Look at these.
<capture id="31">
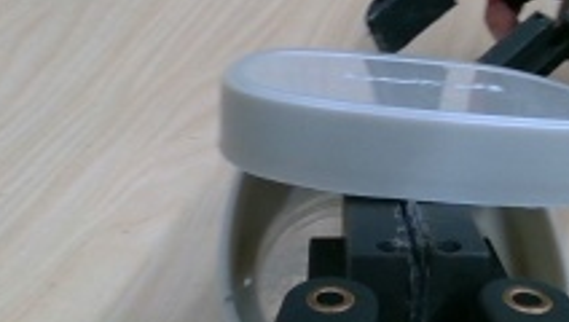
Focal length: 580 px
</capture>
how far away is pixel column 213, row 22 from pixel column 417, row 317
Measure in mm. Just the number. 304
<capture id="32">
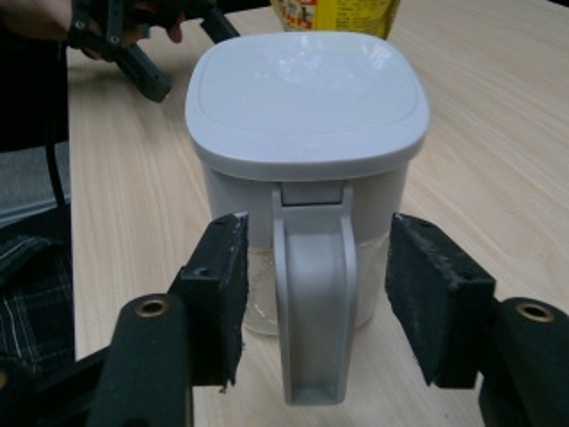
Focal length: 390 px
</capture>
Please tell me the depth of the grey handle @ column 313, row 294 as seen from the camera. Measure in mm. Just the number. 117
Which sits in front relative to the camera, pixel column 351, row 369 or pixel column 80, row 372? pixel column 80, row 372
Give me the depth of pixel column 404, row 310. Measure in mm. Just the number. 89
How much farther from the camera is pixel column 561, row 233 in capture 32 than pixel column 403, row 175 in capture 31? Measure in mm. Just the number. 134
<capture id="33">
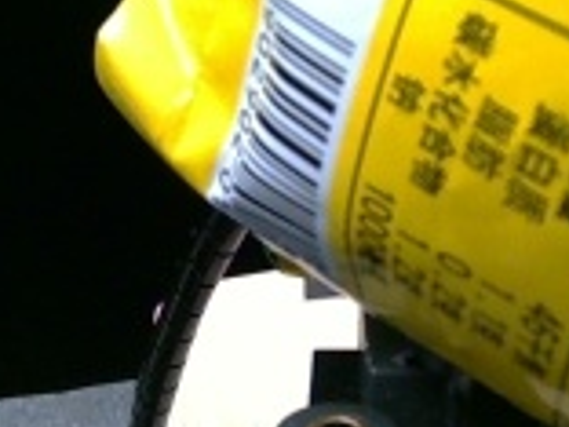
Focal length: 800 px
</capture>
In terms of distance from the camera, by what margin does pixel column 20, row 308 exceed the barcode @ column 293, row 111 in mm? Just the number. 995
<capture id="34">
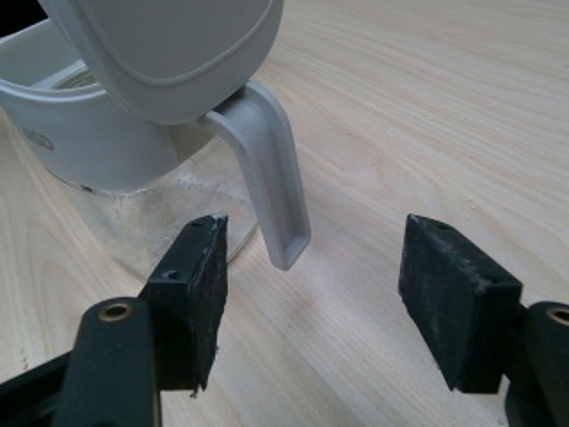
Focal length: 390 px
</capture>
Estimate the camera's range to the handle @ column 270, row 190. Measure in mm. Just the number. 132
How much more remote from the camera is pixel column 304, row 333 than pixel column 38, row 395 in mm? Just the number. 100
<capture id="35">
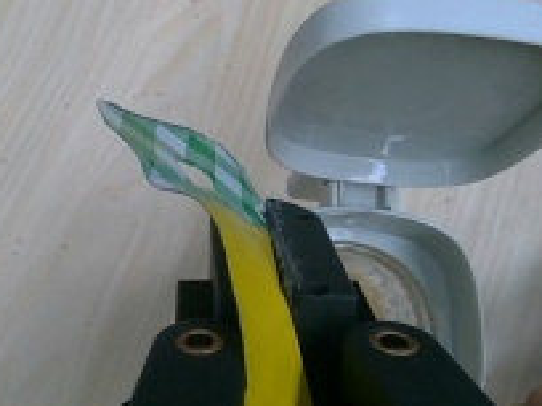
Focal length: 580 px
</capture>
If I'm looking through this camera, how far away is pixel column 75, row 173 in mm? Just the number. 283
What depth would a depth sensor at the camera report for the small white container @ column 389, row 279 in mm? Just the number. 209
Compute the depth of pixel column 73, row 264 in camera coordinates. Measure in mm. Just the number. 269
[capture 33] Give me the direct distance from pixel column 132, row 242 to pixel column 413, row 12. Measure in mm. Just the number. 997
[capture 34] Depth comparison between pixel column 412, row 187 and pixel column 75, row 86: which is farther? pixel column 412, row 187
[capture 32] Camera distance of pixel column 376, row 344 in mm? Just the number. 182
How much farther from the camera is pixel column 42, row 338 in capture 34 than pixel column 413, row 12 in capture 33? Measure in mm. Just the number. 111
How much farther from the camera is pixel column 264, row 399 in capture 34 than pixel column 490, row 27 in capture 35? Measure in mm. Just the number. 23
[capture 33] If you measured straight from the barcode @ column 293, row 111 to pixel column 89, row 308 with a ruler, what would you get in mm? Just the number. 1050
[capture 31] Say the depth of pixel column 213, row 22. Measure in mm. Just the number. 357
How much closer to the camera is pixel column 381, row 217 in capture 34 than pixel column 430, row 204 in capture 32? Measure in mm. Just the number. 47
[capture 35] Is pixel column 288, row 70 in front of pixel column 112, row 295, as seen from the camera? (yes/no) Yes
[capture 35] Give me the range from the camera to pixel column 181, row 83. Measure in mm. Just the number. 308
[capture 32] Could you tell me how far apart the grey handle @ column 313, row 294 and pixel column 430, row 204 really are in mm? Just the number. 159
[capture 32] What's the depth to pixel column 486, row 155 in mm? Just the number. 280
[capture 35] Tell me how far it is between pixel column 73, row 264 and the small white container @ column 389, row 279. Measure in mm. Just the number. 149
